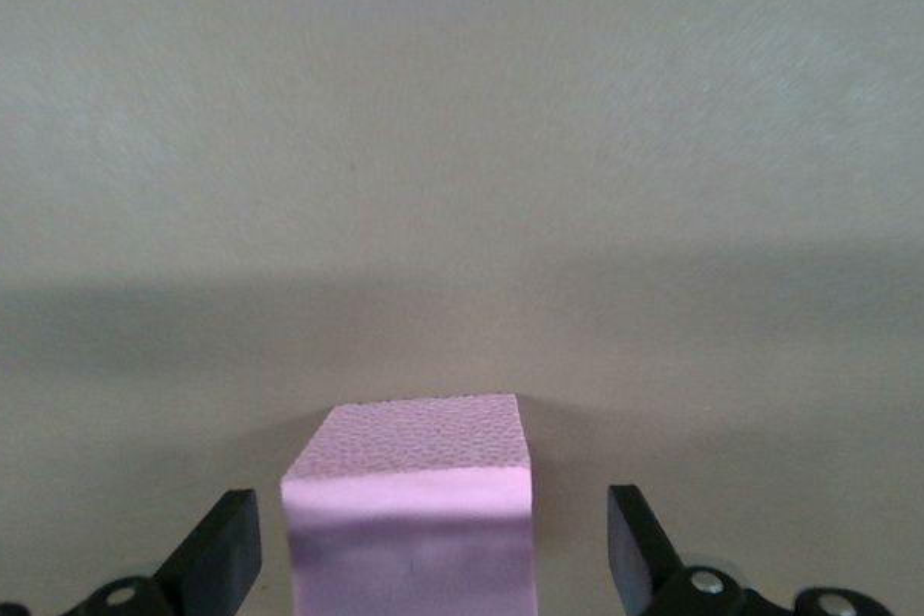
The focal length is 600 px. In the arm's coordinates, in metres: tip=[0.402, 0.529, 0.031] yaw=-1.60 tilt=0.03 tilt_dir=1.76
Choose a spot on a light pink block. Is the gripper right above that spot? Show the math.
Light pink block: at (409, 523)
Where the gripper would land: (434, 495)
Gap right in the picture: about -0.002 m
Gap up in the picture: about 0.009 m (as if seen from straight overhead; perspective puts the point's pixel below the landing spot)
Picture right, in the arm's axes = (cos(yaw), sin(yaw)) = (cos(-1.60), sin(-1.60)) = (-0.029, -1.000)
Picture up, in the arm's axes = (-sin(yaw), cos(yaw)) = (1.000, -0.029)
Move = gap right * picture right + gap up * picture up = -0.002 * (-0.029, -1.000) + 0.009 * (1.000, -0.029) = (0.009, 0.002) m
New position = tip + move = (0.402, 0.529) + (0.009, 0.002) = (0.411, 0.531) m
Length of the move = sqrt(0.009^2 + 0.002^2) = 0.009 m
Lined up (within 0.02 m)? 0.009 < 0.02, so yes
